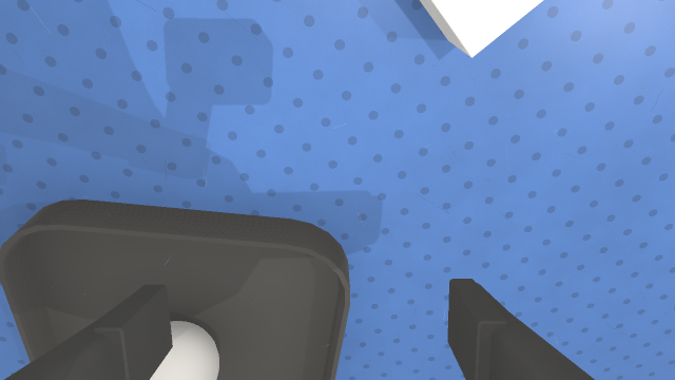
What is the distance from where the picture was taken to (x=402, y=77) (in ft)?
0.670

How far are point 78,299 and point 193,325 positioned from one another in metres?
0.078

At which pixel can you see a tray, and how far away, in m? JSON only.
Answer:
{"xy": [205, 282], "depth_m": 0.264}

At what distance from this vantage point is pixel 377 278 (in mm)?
270

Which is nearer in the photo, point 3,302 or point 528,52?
point 528,52

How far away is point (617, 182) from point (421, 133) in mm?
121

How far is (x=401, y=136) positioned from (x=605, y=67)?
0.345 feet

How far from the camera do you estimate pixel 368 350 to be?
30.6 cm

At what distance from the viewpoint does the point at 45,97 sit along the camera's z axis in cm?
20.5

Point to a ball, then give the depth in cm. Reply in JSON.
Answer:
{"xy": [189, 355], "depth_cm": 24.5}

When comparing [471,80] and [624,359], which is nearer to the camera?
[471,80]

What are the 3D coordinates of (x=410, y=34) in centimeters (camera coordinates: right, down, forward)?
(3.4, -7.3, 19.4)

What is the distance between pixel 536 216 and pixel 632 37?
0.105 metres

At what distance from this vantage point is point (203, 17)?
0.617 feet

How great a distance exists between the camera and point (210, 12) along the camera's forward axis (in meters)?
0.187

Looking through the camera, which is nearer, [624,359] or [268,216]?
[268,216]

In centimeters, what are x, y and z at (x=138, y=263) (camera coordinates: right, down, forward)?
(-12.3, 4.5, 25.5)

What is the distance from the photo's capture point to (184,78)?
20.2 cm

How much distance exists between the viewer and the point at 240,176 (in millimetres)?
230
